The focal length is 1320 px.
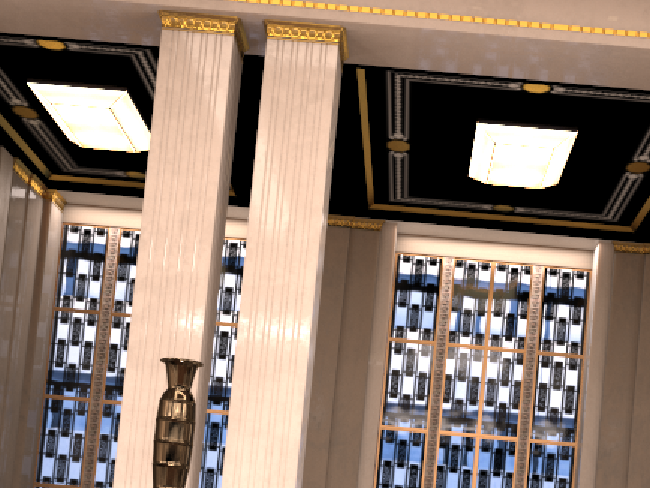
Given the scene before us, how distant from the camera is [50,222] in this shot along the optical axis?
20097mm

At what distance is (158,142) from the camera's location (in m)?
13.2

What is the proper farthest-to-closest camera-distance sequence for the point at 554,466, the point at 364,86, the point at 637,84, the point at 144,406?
the point at 554,466 > the point at 364,86 > the point at 637,84 > the point at 144,406

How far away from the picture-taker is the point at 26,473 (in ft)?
63.6

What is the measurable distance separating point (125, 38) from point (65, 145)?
462cm

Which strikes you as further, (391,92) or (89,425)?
(89,425)

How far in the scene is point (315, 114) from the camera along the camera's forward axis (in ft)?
43.2

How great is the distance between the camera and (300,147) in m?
13.1

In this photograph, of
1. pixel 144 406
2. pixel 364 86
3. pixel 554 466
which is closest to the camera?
pixel 144 406

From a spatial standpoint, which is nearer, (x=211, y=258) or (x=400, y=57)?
(x=211, y=258)

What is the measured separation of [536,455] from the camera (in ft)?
63.9

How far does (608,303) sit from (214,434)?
20.3ft

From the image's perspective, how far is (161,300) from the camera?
1280cm

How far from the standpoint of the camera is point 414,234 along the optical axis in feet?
66.9

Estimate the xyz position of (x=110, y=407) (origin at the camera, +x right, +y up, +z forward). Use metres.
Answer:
(-3.25, -2.47, 20.01)

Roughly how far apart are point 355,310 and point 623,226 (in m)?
4.08

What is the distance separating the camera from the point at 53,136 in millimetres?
18228

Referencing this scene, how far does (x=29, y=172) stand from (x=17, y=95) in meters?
2.73

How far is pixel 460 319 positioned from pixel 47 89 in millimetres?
7131

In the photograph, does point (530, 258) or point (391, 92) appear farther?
point (530, 258)

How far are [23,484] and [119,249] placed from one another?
152 inches

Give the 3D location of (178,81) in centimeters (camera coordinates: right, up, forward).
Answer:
(-139, 152, 1333)

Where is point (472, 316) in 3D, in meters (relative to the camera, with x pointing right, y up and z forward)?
(2.23, -1.09, 20.05)
